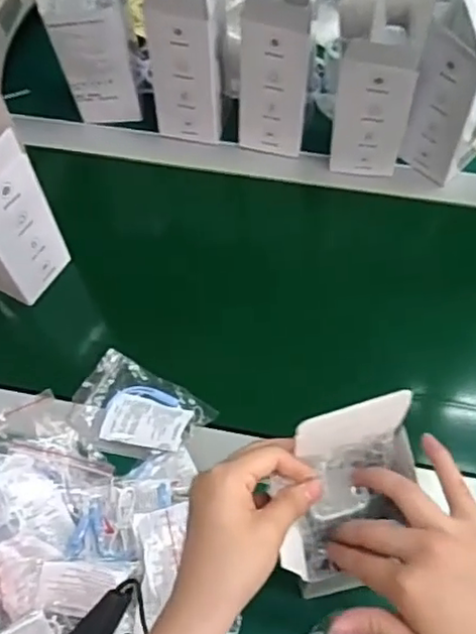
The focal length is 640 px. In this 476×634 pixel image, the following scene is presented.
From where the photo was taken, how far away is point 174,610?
336 mm

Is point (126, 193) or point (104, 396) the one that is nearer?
point (104, 396)

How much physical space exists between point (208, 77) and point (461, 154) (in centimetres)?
28.4

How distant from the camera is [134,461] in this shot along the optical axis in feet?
1.97

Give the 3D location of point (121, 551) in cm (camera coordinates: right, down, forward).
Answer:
(-10.1, 20.3, 54.3)

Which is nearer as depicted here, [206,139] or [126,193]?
[206,139]

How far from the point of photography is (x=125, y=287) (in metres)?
0.86

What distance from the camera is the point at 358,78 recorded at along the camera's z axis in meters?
0.62

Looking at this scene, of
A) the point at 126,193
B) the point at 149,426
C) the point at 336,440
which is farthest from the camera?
the point at 126,193

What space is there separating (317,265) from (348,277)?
43mm

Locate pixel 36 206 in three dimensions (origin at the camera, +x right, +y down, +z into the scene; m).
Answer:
(-0.190, -0.104, 0.614)

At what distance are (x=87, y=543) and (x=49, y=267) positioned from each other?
0.944 ft

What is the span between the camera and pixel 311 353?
86.2 centimetres

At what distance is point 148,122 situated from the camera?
2.557 ft

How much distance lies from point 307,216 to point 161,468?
0.38 meters

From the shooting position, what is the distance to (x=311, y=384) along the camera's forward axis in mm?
867

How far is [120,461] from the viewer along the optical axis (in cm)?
60.0

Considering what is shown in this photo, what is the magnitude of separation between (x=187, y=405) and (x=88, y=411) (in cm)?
9.4

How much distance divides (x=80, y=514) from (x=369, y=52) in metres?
0.49

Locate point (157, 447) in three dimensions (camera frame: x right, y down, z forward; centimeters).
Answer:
(-7.3, 11.8, 57.6)

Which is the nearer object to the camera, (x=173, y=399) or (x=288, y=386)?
(x=173, y=399)

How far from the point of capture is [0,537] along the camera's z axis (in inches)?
20.30

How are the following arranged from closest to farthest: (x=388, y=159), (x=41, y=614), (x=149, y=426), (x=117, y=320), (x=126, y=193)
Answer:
(x=41, y=614), (x=149, y=426), (x=388, y=159), (x=117, y=320), (x=126, y=193)
